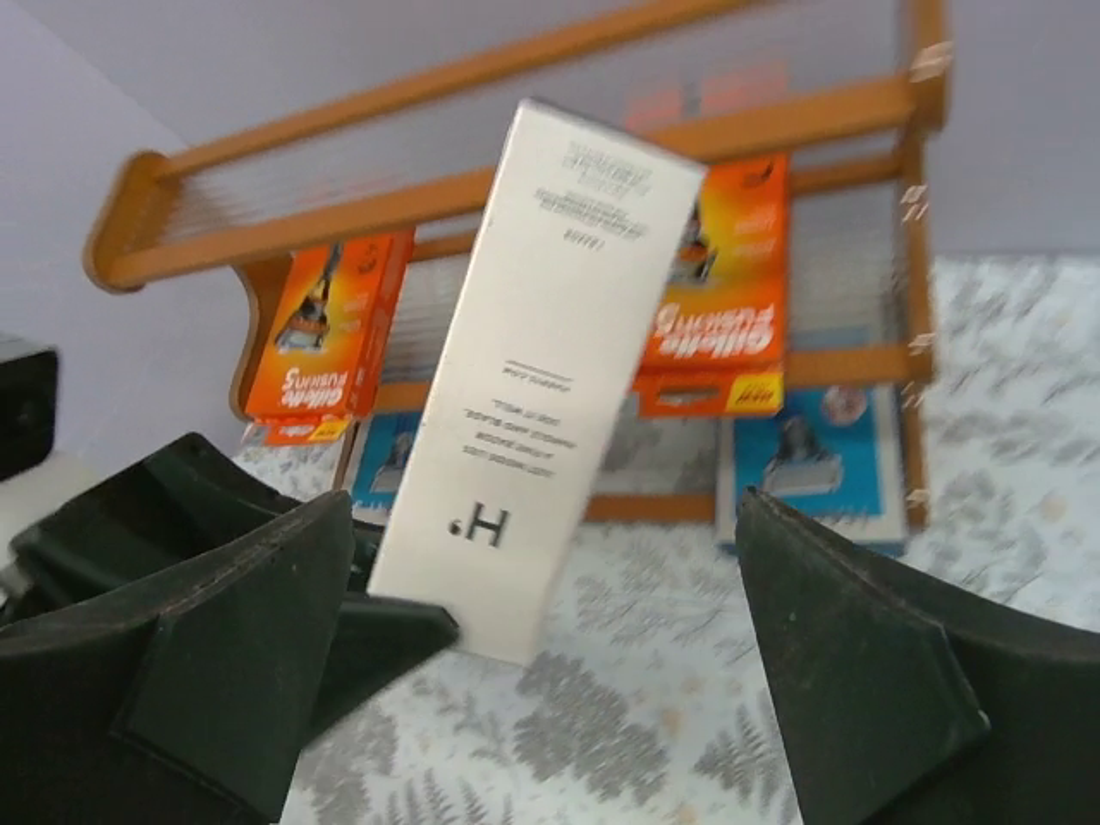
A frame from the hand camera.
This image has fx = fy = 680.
Question: To get to the orange pack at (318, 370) in this view, which way must the slim white razor box at (590, 205) slide, left or right?
Answer: Left

Question: In terms of width, is the slim white razor box at (590, 205) larger than 100mm? Reply YES or NO.
Answer: NO

Question: In the image, does the slim white razor box at (590, 205) appear up or down from the orange pack?
Answer: Up

